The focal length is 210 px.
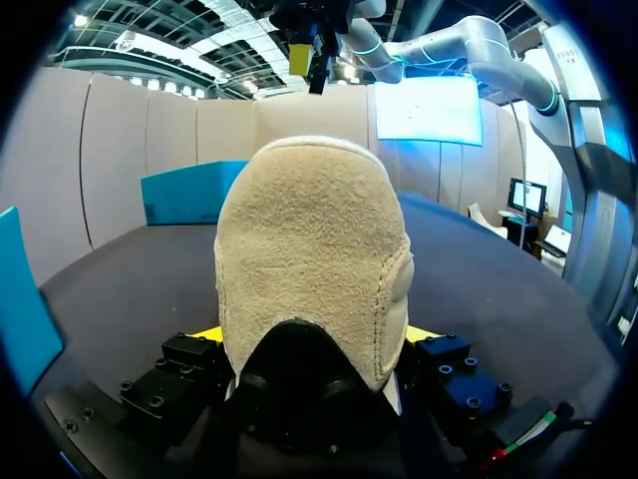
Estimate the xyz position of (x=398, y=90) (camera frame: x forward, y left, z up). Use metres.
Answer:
(1.526, -0.779, 1.486)

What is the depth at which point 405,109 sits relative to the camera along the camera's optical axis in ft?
5.125

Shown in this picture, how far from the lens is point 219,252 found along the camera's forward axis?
0.075 metres

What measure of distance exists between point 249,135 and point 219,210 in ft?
8.297

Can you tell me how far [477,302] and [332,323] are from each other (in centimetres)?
18.4

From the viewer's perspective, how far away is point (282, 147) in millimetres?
70

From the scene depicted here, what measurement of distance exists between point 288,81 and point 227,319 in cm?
587.6

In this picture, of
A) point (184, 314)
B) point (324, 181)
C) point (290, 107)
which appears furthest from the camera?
point (290, 107)

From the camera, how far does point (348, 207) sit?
69mm

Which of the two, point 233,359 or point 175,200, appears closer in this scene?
point 233,359

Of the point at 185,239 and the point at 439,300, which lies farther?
the point at 185,239

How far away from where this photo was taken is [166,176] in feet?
1.334

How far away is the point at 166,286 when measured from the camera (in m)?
0.193

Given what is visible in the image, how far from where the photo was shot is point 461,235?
1.185 feet

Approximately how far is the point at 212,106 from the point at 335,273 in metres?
2.888

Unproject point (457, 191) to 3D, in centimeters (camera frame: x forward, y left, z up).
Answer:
(186.1, -150.1, 57.3)

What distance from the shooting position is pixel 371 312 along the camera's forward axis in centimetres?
7.0

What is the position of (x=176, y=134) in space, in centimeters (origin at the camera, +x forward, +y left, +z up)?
(170.7, 154.8, 121.3)

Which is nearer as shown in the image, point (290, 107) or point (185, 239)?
point (185, 239)

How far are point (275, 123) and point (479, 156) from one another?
8.103ft

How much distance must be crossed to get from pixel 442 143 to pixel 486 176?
635mm

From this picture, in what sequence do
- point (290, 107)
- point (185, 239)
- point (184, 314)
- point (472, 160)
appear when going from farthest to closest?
point (290, 107)
point (472, 160)
point (185, 239)
point (184, 314)

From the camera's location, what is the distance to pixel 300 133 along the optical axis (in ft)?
7.564
